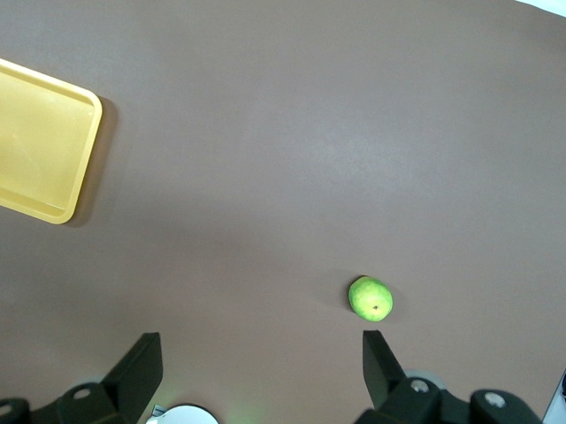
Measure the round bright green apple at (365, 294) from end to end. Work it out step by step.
True size ≈ 8.3 cm
Edge pixels: (353, 282), (386, 315)
Size in pixels = √((386 - 353)² + (315 - 282)²) = 47 px
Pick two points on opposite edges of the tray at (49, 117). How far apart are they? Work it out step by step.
True size ≈ 26.7 cm
Edge pixels: (16, 210), (53, 77)
Size in pixels = √((53 - 16)² + (210 - 77)²) = 138 px
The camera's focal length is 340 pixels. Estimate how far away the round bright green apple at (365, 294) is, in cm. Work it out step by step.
Depth = focal length × true size / size in pixels = 340 × 8.3 / 47 = 60.0 cm
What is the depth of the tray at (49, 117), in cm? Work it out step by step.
Depth = focal length × true size / size in pixels = 340 × 26.7 / 138 = 65.8 cm
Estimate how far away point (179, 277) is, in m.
0.692
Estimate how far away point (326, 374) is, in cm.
70.5
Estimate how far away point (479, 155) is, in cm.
64.4
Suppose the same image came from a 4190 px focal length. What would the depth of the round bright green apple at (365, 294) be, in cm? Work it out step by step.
Depth = focal length × true size / size in pixels = 4190 × 8.3 / 47 = 739.9 cm
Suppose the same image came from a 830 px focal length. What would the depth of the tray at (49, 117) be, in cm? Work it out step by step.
Depth = focal length × true size / size in pixels = 830 × 26.7 / 138 = 160.6 cm
